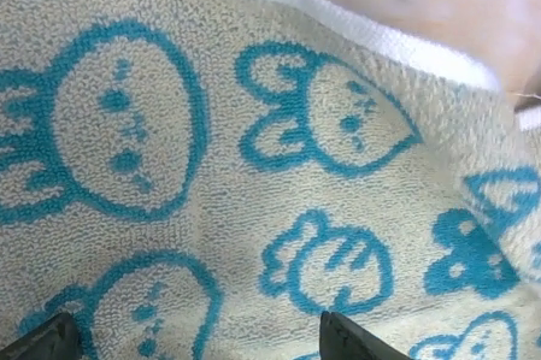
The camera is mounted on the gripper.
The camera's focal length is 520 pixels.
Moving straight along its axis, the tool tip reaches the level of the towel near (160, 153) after 1.3 in.
